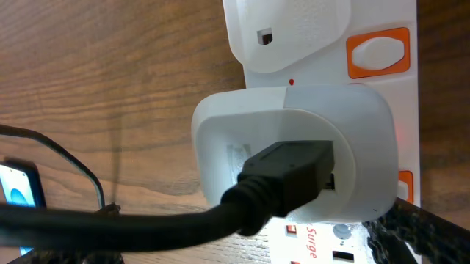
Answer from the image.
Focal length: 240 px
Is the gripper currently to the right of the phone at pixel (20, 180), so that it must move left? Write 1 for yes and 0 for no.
1
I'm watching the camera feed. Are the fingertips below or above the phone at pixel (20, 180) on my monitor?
The fingertips appear below the phone at pixel (20, 180) in the picture.
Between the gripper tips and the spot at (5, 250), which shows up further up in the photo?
The gripper tips are further up in the photo.
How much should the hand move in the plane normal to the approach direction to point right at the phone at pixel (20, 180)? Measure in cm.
The alignment correction needed for the phone at pixel (20, 180) in the end effector's frame is 23.5 cm left and 8.7 cm down.
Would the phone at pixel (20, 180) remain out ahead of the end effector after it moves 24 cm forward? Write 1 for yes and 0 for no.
0
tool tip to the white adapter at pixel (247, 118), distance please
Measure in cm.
The white adapter at pixel (247, 118) is 4.5 cm away.
